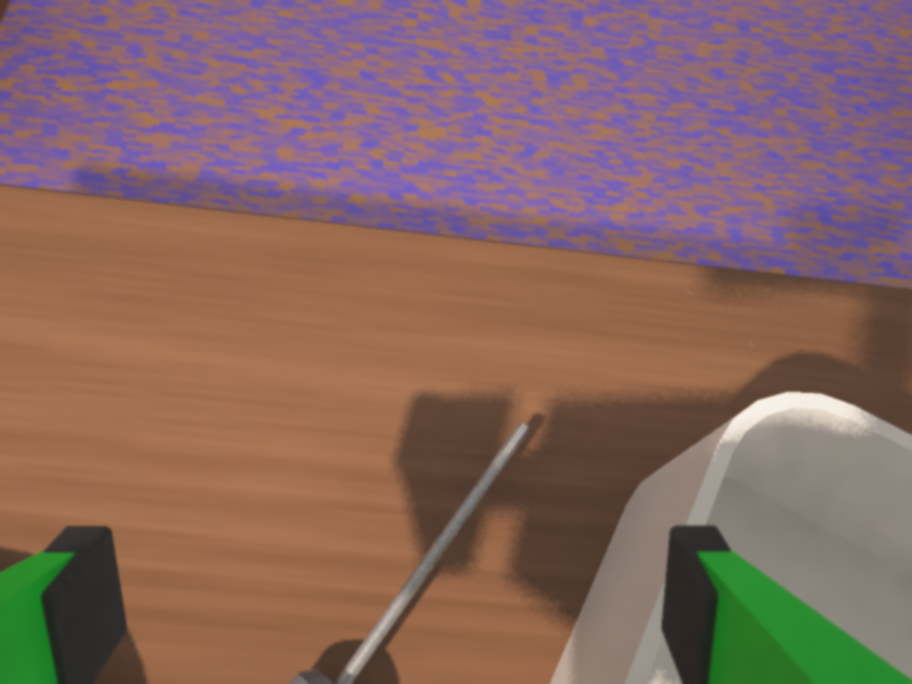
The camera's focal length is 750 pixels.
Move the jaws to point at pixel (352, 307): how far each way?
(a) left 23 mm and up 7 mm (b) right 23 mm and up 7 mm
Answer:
(a) left 23 mm and up 7 mm
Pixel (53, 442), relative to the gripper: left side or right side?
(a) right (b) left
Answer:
(b) left
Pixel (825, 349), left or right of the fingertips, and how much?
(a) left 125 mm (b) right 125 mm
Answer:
(b) right 125 mm
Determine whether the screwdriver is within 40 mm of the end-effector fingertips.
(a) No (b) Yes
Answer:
(a) No
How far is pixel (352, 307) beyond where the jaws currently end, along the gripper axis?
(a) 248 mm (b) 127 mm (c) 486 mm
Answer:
(b) 127 mm
